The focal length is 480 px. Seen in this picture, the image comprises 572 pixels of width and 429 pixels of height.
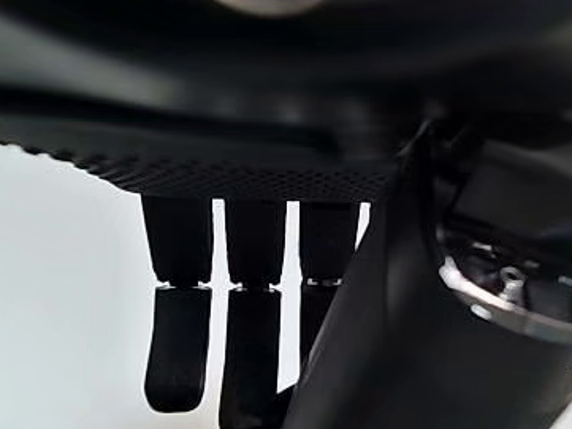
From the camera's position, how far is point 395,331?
0.064 metres

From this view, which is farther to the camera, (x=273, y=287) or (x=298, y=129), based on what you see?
(x=273, y=287)

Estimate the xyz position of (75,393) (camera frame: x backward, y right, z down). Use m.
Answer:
(-0.468, -0.210, 0.178)

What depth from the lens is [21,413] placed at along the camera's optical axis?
46.3 cm

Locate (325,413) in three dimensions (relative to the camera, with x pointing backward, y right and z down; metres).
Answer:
(-0.078, 0.007, 0.034)

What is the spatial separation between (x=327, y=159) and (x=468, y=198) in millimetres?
23

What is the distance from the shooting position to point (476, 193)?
2.43 inches

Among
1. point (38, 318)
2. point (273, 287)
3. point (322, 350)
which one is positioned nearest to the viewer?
point (322, 350)

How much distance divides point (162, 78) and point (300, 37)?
0.016 m

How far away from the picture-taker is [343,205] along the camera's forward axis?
0.131 m

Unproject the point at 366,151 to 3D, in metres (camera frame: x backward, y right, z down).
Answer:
(-0.071, 0.012, -0.009)

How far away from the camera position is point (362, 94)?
0.056 m

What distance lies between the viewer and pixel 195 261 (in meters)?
0.155

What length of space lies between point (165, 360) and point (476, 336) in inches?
4.55

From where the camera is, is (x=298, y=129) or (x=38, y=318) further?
(x=38, y=318)

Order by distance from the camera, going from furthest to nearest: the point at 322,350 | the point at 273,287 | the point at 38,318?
the point at 38,318, the point at 273,287, the point at 322,350

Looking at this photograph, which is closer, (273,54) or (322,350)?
(273,54)

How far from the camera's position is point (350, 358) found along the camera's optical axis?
0.234 feet

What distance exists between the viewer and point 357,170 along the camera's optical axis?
82 mm

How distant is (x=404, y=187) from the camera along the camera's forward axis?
0.217 feet

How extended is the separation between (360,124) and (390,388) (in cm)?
3.7
